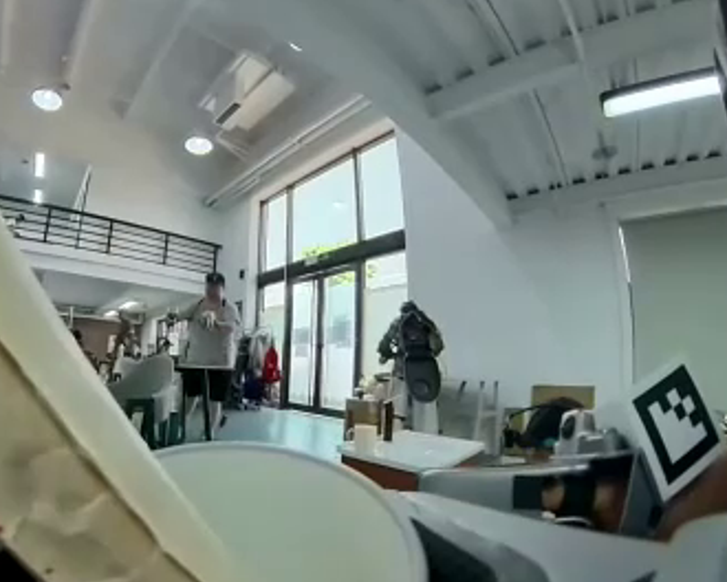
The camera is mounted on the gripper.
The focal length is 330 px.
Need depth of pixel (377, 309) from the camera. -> 5.03 meters
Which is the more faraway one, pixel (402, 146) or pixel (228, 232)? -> pixel (228, 232)
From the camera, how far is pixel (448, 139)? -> 2.41 meters
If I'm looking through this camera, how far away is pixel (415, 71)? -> 2.07 meters
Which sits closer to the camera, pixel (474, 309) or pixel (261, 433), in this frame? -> pixel (261, 433)
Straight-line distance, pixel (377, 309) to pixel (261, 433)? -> 2.47 meters
